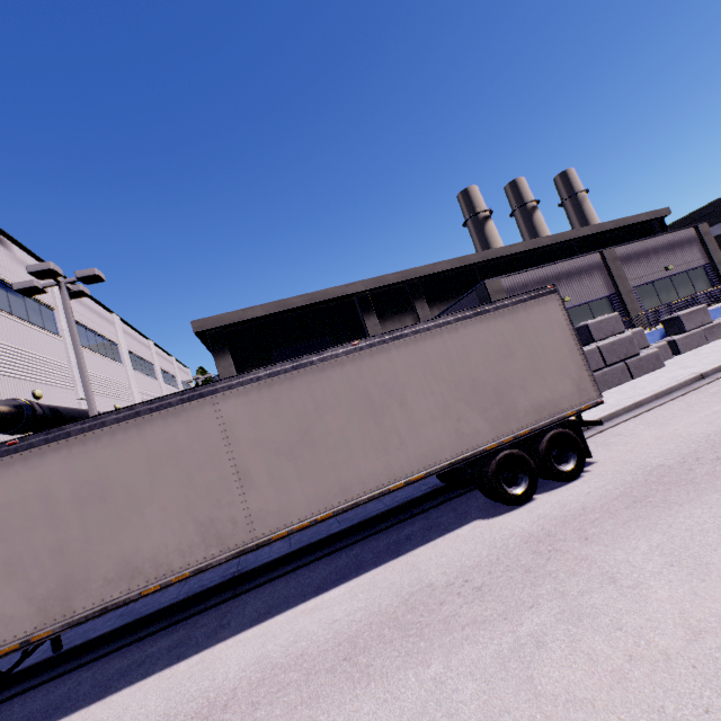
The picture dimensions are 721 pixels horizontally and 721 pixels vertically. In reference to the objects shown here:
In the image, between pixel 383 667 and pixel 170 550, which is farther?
pixel 170 550

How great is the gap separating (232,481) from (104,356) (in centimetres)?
2276

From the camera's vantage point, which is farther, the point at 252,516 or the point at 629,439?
the point at 629,439

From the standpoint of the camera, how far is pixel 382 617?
5.01 metres

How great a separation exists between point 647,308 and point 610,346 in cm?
899

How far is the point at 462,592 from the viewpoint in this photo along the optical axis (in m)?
4.98

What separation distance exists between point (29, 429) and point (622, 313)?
89.6 ft

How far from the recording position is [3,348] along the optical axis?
14.1 m

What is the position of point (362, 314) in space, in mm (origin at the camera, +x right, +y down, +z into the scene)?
(117, -3160, 24969)

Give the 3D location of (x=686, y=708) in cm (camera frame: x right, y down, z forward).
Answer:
(242, 258, 267)

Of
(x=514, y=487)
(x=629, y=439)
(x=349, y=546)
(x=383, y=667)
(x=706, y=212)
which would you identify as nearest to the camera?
(x=383, y=667)

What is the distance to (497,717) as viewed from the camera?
10.1 feet

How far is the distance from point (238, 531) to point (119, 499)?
186 cm

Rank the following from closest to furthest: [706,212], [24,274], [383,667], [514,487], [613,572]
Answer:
[383,667], [613,572], [514,487], [24,274], [706,212]

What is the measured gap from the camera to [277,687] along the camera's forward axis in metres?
4.34

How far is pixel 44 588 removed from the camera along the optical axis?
5141 mm

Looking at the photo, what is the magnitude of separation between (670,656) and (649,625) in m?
0.38

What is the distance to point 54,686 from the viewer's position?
6.21 meters

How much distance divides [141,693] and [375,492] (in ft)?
14.3

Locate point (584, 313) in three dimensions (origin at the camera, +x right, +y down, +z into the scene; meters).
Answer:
(12.16, -2.54, 19.61)

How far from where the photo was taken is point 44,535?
5258mm

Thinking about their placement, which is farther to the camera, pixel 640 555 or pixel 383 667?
pixel 640 555

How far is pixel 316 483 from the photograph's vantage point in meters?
6.24
